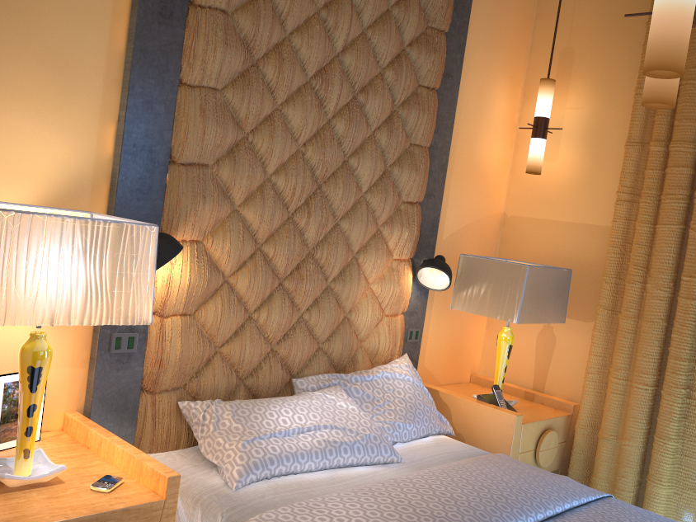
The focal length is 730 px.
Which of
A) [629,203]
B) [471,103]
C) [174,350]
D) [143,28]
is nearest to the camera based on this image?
[143,28]

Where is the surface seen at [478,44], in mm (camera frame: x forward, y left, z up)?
(4081, -727, 1202)

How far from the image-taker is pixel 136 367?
276 cm

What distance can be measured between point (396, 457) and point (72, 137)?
175 cm

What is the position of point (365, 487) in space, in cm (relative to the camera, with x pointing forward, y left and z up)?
(260, -6, -81)

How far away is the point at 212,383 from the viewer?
9.74 feet

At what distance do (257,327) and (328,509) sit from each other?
3.17ft

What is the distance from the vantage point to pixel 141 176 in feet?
8.75

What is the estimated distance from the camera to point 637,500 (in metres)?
3.70

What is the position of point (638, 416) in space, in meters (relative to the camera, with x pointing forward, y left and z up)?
(3.64, -1.46, -0.78)

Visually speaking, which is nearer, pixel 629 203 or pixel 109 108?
pixel 109 108

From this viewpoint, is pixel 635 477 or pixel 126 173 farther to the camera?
pixel 635 477

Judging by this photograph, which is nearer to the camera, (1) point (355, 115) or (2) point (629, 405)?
(1) point (355, 115)

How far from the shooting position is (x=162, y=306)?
278cm

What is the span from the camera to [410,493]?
253cm

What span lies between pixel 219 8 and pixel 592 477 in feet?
9.53

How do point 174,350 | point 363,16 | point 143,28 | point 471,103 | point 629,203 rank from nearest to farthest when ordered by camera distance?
point 143,28 < point 174,350 < point 363,16 < point 629,203 < point 471,103

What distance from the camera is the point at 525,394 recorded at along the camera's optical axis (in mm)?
4229

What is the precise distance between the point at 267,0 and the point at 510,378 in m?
2.63

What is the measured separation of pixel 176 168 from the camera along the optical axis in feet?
9.01

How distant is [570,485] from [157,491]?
1.69 m

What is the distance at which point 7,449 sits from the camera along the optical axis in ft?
7.79

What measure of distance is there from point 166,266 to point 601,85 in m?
2.70
